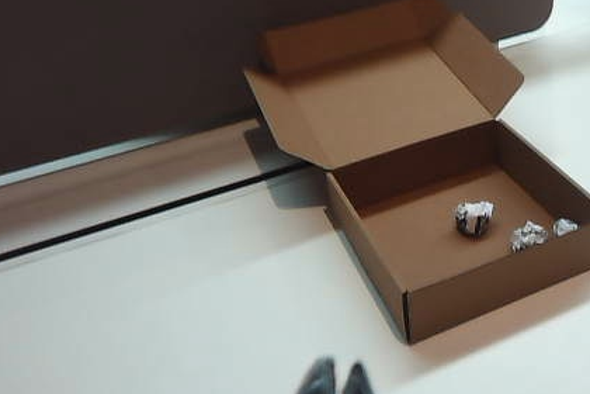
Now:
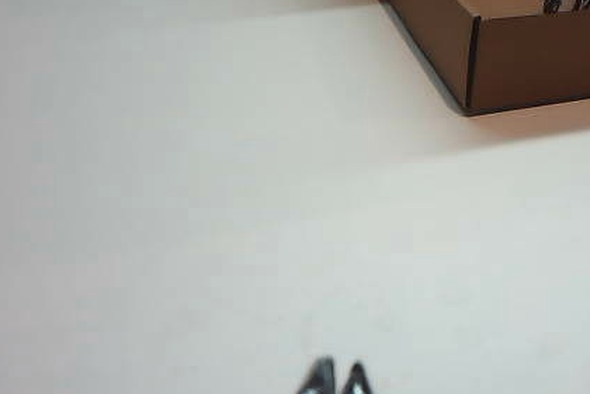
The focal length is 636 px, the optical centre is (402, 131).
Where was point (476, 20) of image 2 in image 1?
[405, 295]
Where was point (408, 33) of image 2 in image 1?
[359, 262]
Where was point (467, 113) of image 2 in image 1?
[409, 343]
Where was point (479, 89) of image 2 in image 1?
[415, 329]
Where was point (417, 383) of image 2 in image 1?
out of view
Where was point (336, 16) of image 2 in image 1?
[303, 252]
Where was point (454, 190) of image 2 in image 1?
out of view
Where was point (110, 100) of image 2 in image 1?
[151, 378]
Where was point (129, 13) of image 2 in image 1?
[145, 279]
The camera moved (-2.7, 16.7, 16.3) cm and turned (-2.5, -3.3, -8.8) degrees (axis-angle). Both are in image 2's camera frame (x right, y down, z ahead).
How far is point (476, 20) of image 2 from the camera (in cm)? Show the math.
In image 1: (405, 295)
Lens distortion: small
Corrected for the turn = (405, 295) rotated by (2.5, 3.3, 8.8) degrees = (419, 267)
Disparity in y = 267 - 20 = 247 px
Pixels from centre = 267 - 131 = 136 px
Depth = (focal length * move down - pixels from centre * move ahead) / disparity = (636 * 16.7 - 136 * 16.3) / 247 = (10621.2 - 2216.8) / 247 = 8404.4 / 247 = 34.0 cm
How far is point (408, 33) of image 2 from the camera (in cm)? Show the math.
In image 1: (359, 262)
Lens distortion: small
Corrected for the turn = (359, 262) rotated by (2.5, 3.3, 8.8) degrees = (379, 228)
Disparity in y = 228 - 33 = 195 px
Pixels from centre = 228 - 131 = 97 px
Depth = (focal length * move down - pixels from centre * move ahead) / disparity = (636 * 16.7 - 97 * 16.3) / 195 = (10621.2 - 1581.1) / 195 = 9040.1 / 195 = 46.4 cm
